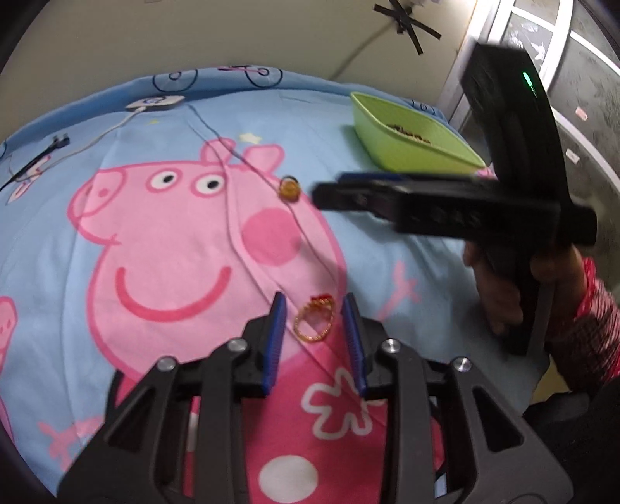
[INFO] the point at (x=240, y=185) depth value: 0.18 metres
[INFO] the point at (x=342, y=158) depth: 0.25 metres
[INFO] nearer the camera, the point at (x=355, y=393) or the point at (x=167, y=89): the point at (x=355, y=393)
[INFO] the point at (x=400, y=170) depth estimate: 0.25 metres
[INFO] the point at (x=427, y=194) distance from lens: 0.08 metres
